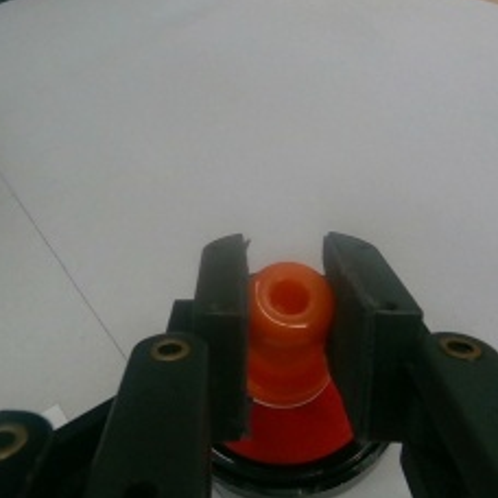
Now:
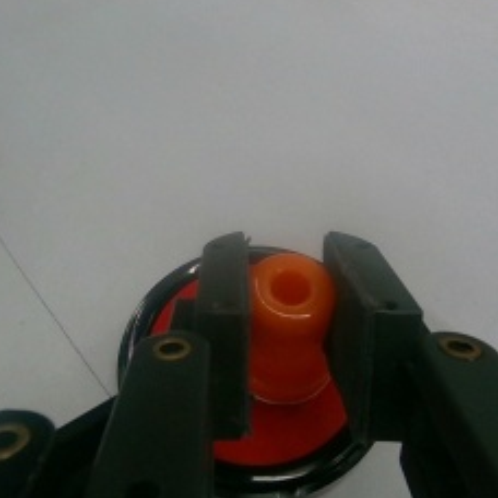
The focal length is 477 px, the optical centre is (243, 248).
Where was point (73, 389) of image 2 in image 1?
hidden
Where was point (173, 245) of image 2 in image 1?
hidden
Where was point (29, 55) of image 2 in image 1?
[84, 96]
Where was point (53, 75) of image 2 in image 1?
[105, 114]
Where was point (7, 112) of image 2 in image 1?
[67, 150]
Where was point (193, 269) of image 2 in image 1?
hidden
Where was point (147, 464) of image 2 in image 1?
on the gripper
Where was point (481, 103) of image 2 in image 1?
out of view
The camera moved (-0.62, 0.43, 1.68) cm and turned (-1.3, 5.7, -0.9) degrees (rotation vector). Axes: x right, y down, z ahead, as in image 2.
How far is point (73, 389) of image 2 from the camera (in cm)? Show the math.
Same point in image 1: hidden, so can't triangulate
Depth by eye ≈ 12.5 cm
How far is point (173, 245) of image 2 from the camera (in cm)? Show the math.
Same point in image 1: hidden, so can't triangulate
Depth by eye ≈ 15.7 cm
